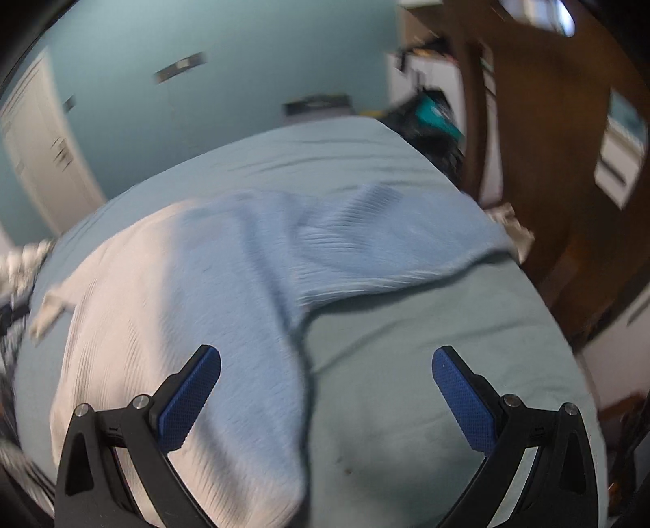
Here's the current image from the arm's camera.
range the surface at (244, 387) to the surface at (491, 312) - 29.4 cm
depth at the surface at (205, 387) - 8.5 cm
camera depth of the surface at (379, 283) - 26.4 cm
estimated depth of the surface at (244, 387) - 23.1 cm
the surface at (491, 312) z-depth - 25.6 cm
which farther the surface at (367, 470) vs the surface at (479, 384) - the surface at (367, 470)
